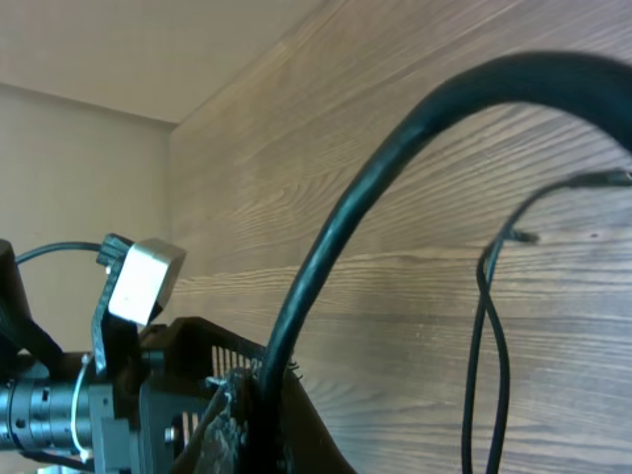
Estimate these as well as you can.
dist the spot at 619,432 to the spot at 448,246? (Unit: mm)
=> 200 millimetres
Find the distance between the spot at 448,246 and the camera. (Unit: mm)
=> 458 millimetres
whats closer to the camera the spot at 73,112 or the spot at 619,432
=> The spot at 619,432
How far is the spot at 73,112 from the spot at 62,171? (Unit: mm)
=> 140 millimetres
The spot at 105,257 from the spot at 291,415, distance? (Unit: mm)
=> 191 millimetres
